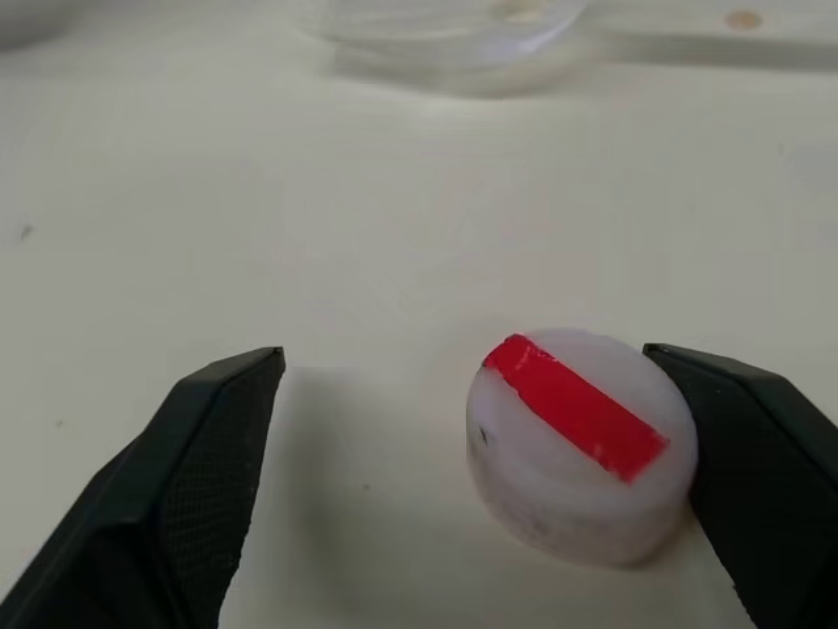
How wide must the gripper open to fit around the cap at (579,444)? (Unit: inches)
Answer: About 1.4 in across.
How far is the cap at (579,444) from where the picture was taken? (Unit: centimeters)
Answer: Its depth is about 7.8 cm.
